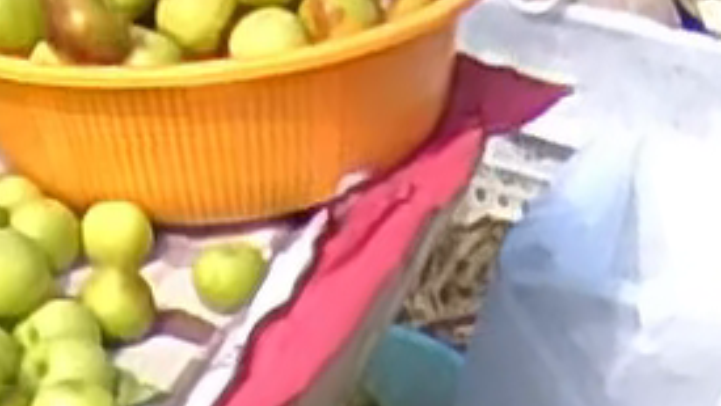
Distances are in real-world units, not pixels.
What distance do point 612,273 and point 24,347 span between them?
0.536 metres

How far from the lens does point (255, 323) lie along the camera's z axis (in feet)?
2.186

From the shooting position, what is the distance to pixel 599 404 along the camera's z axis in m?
1.093

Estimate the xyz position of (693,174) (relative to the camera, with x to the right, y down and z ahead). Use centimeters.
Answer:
(25.3, -2.2, 138.2)

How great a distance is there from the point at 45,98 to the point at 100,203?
0.050 m

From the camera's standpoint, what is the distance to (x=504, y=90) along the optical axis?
91.9cm

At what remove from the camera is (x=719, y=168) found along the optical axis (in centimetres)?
136.5

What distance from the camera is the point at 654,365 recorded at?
106.1cm

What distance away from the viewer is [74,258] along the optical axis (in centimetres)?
77.8

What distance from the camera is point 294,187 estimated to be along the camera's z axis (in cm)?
76.1

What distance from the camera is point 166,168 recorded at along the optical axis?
73.7cm

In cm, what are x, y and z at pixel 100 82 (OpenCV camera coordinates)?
(-10.4, -4.8, 72.0)

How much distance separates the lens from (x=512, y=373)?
1.114 m

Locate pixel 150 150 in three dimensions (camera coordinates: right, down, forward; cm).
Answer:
(-8.5, -2.1, 73.3)

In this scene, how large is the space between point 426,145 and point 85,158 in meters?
0.154
